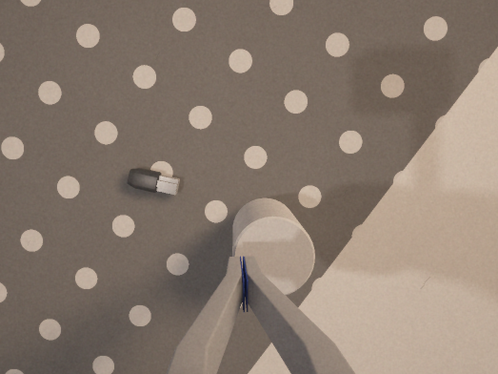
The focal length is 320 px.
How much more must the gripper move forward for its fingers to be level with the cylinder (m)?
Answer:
0.020
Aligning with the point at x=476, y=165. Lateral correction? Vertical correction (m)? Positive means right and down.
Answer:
[0.185, -0.043]
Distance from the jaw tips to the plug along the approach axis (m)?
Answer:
0.072
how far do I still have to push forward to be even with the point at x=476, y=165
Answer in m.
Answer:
0.076
